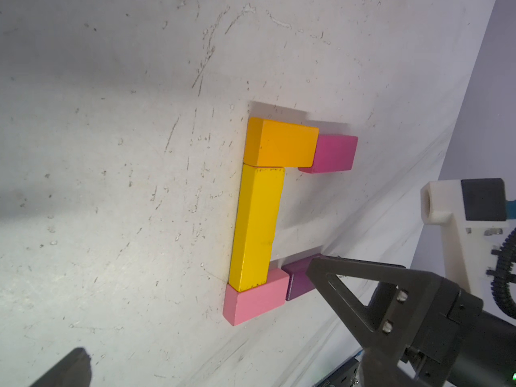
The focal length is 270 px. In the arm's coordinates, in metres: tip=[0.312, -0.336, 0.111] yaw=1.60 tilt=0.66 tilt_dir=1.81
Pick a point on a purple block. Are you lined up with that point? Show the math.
Purple block: at (300, 285)
Going straight down, the gripper lands at: (137, 256)
Offset right in the picture ≈ 0.145 m
Offset up in the picture ≈ -0.071 m
Picture right, in the arm's axes = (cos(yaw), sin(yaw)) = (cos(1.60), sin(1.60)) = (-0.029, 1.000)
Picture up, in the arm's axes = (-sin(yaw), cos(yaw)) = (-1.000, -0.029)
Move = offset right × picture right + offset up × picture up = 0.145 × (-0.029, 1.000) + (-0.071) × (-1.000, -0.029) = (0.067, 0.147) m
New position = tip + move = (0.312, -0.336) + (0.067, 0.147) = (0.379, -0.189) m
Length of the move = √(0.067² + 0.147²) = 0.162 m
Lined up (within 0.02 m)? 0.162 ≥ 0.02, so no
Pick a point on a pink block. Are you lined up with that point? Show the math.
Pink block: at (246, 305)
Going straight down, the gripper lands at: (137, 256)
Offset right in the picture ≈ 0.076 m
Offset up in the picture ≈ -0.060 m
Picture right, in the arm's axes = (cos(yaw), sin(yaw)) = (cos(1.60), sin(1.60)) = (-0.029, 1.000)
Picture up, in the arm's axes = (-sin(yaw), cos(yaw)) = (-1.000, -0.029)
Move = offset right × picture right + offset up × picture up = 0.076 × (-0.029, 1.000) + (-0.060) × (-1.000, -0.029) = (0.058, 0.078) m
New position = tip + move = (0.312, -0.336) + (0.058, 0.078) = (0.370, -0.258) m
Length of the move = √(0.058² + 0.078²) = 0.097 m
Lined up (within 0.02 m)? 0.097 ≥ 0.02, so no
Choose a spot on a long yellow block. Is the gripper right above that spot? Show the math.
Long yellow block: at (260, 184)
Going straight down, the gripper lands at: (137, 256)
Offset right in the picture ≈ 0.084 m
Offset up in the picture ≈ 0.033 m
Picture right, in the arm's axes = (cos(yaw), sin(yaw)) = (cos(1.60), sin(1.60)) = (-0.029, 1.000)
Picture up, in the arm's axes = (-sin(yaw), cos(yaw)) = (-1.000, -0.029)
Move = offset right × picture right + offset up × picture up = 0.084 × (-0.029, 1.000) + 0.033 × (-1.000, -0.029) = (-0.035, 0.083) m
New position = tip + move = (0.312, -0.336) + (-0.035, 0.083) = (0.277, -0.253) m
Length of the move = √((-0.035)² + 0.083²) = 0.090 m
Lined up (within 0.02 m)? 0.090 ≥ 0.02, so no
